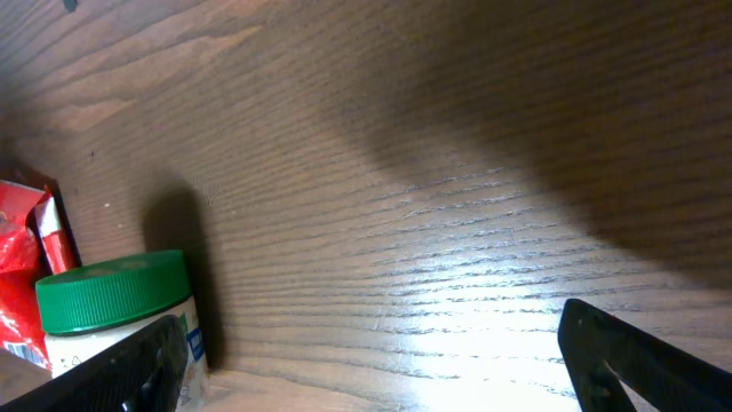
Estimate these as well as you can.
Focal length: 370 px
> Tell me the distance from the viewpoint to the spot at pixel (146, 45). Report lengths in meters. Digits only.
0.204
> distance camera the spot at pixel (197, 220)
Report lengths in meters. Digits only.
0.207
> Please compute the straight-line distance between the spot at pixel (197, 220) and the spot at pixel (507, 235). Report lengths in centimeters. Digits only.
16.2
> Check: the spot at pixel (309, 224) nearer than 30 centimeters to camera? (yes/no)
yes
